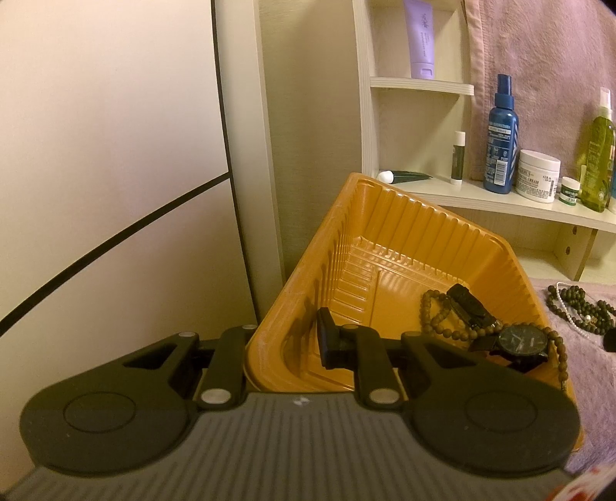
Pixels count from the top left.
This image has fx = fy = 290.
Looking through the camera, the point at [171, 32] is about 258 mm away.
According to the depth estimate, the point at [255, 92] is 369 mm from the camera.
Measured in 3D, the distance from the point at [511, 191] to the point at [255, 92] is 383 mm.
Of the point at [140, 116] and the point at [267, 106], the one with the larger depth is the point at [267, 106].
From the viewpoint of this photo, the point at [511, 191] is 307 mm away.
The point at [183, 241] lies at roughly 362 mm from the camera.
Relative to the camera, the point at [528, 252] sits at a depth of 355 mm.
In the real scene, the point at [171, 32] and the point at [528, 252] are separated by 602 mm, point to point.
